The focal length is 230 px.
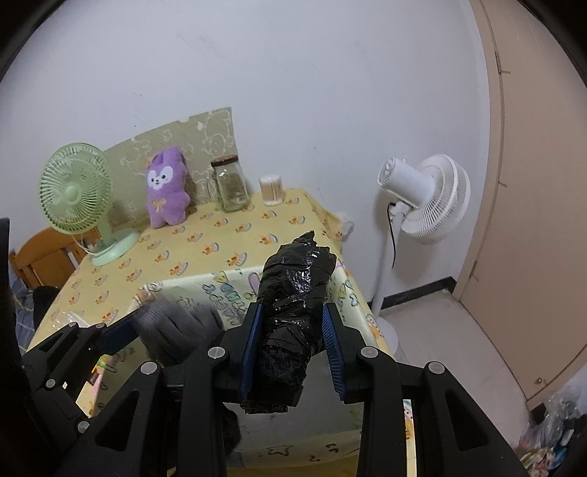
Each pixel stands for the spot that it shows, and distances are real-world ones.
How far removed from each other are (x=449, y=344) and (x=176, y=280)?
1212 millimetres

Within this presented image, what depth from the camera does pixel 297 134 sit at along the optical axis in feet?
2.001

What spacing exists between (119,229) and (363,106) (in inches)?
35.67

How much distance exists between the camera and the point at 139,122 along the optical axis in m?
0.486

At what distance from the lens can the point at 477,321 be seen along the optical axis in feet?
2.959

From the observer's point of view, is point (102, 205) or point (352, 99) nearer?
point (102, 205)

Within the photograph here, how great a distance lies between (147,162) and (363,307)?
725 mm

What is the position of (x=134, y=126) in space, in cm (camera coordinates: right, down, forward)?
(-48.3, -38.9, 48.8)

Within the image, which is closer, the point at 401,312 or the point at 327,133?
the point at 327,133

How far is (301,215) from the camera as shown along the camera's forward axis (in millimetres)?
511

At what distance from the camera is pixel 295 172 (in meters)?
0.673

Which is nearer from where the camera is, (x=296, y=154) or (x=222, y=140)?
(x=222, y=140)

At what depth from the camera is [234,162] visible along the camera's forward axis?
523mm

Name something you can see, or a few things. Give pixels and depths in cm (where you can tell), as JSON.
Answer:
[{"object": "white floor fan", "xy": [426, 198], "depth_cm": 55.4}, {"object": "door", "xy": [532, 184]}]

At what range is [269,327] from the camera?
0.113 metres

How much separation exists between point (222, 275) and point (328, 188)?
1.964 feet

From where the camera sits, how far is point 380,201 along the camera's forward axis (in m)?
0.774

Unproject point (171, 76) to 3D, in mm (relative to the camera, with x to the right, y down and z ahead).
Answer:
(-348, -513, 434)
